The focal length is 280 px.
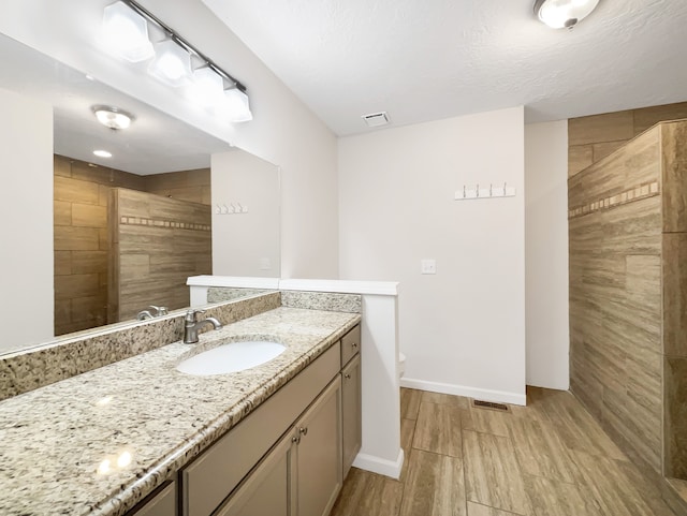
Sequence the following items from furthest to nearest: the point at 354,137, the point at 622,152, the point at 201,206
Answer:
1. the point at 354,137
2. the point at 622,152
3. the point at 201,206

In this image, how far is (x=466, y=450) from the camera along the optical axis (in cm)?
176

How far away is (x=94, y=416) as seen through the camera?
641 mm

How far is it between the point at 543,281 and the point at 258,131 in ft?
8.74

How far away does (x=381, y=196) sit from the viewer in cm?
274

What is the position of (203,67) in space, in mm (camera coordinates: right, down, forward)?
(-659, -899, 1336)

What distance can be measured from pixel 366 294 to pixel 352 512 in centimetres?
105

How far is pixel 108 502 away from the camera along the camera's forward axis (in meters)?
0.42

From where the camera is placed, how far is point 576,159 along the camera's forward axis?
8.14ft

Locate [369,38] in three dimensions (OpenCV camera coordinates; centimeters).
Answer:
(14, -120, 155)

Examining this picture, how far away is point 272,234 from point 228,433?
52.7 inches

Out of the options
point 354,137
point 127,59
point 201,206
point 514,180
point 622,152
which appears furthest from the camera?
point 354,137

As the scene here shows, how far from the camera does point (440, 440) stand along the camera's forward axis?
1858 millimetres

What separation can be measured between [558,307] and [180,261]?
2964 millimetres

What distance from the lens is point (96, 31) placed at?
0.96 metres

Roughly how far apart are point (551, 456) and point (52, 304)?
2510 mm

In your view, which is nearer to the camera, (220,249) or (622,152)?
(220,249)

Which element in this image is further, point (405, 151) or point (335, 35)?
point (405, 151)

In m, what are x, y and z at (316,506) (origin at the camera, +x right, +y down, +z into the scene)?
(-0.11, 0.98, 1.12)

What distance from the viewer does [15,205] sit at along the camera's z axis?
78 cm

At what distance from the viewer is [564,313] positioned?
2.53 m

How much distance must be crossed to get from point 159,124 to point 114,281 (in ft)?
2.15
